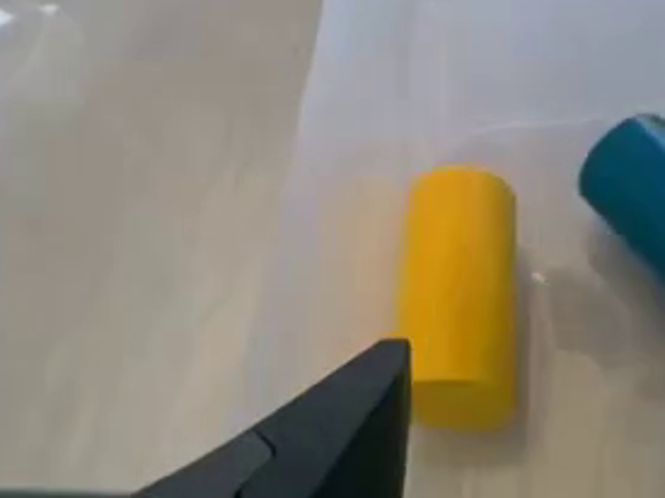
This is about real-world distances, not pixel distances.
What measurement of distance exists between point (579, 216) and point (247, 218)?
0.103 meters

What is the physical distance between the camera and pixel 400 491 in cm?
9.5

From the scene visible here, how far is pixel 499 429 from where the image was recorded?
191 millimetres

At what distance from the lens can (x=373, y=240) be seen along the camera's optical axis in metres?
0.235

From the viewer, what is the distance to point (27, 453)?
0.747ft

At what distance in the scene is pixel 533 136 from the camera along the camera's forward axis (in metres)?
0.239

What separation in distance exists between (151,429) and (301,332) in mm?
47

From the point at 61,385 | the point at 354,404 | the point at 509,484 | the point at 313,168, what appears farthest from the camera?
the point at 313,168

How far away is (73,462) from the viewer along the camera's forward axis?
22.2 centimetres

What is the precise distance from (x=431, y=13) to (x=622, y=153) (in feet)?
0.219

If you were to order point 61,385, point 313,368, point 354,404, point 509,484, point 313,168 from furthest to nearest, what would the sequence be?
point 313,168 > point 61,385 > point 313,368 > point 509,484 > point 354,404

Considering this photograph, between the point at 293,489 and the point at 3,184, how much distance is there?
261 mm

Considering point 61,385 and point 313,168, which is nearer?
point 61,385

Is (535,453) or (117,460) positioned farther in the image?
(117,460)

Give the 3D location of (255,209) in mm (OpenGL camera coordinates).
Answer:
(-24, 13, -255)

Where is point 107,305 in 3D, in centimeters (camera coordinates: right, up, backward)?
(-6.7, -1.7, -25.0)

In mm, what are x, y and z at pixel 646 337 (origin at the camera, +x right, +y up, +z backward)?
(81, -23, -193)

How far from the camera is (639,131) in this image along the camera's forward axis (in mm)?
186

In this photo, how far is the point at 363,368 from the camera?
0.091 meters

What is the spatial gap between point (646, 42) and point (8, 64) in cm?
25.1

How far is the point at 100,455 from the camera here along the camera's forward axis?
22.1cm

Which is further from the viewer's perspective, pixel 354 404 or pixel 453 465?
pixel 453 465

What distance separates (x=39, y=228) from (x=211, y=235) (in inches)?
2.50
